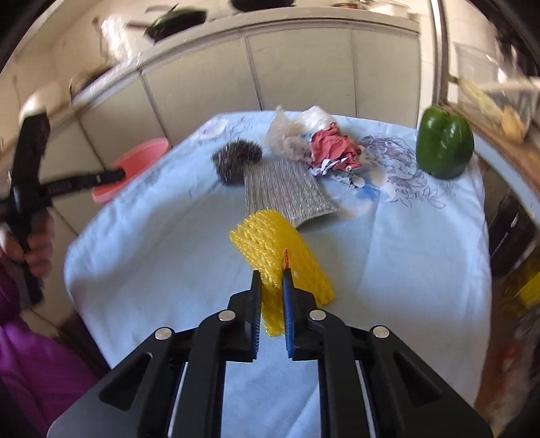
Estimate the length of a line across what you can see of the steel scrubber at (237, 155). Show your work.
True span ≈ 6.1 cm
Endpoints: (219, 180), (248, 141)
Span in the image = √((248 - 219)² + (180 - 141)²) = 49 px
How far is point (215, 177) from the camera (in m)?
0.275
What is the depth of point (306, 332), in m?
0.073
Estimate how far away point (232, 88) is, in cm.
62.9
